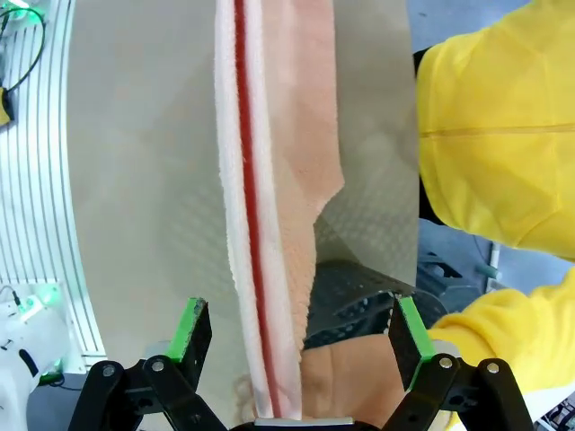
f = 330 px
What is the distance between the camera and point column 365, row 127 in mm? 521
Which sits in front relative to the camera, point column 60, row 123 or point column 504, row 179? point column 504, row 179
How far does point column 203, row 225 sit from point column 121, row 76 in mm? 276
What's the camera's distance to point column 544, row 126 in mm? 299
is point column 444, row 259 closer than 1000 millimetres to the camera no
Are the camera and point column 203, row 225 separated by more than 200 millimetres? yes
